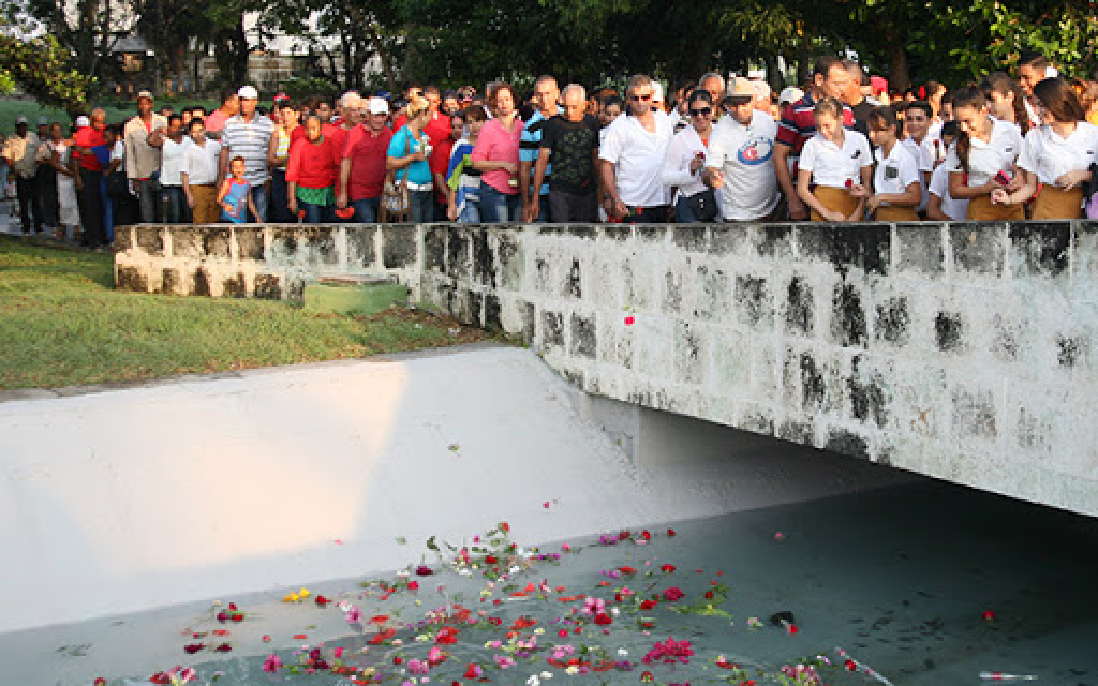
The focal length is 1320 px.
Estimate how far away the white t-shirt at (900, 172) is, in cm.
771.9
